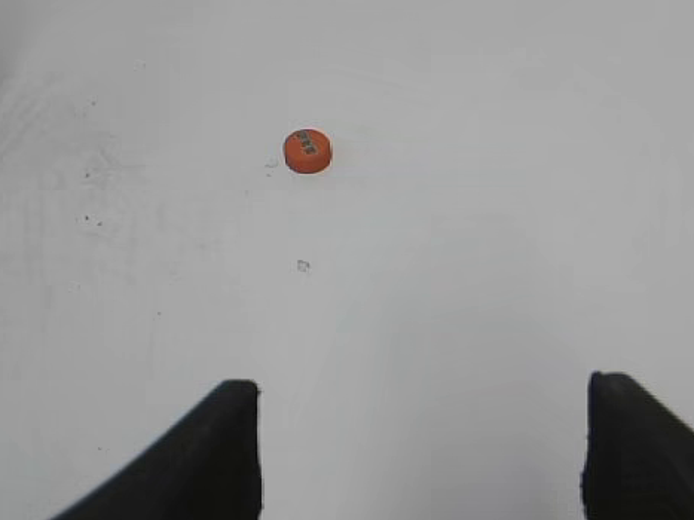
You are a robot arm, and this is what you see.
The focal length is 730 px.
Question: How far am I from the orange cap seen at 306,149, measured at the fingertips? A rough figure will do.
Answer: 35cm.

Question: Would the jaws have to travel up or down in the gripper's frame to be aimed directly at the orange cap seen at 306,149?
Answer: Down.

